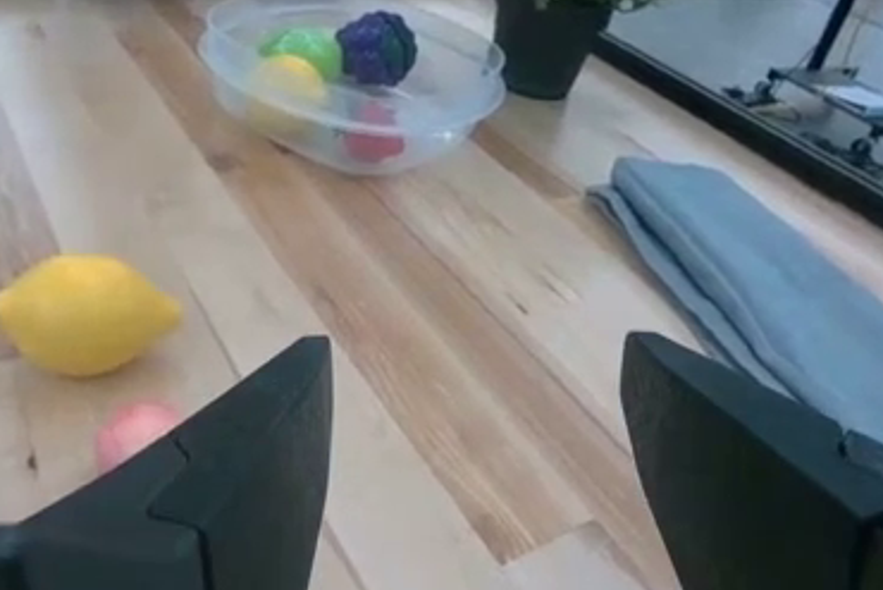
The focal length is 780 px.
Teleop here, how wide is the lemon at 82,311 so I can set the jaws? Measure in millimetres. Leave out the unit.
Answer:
45
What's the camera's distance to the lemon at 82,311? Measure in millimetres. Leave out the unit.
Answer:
260
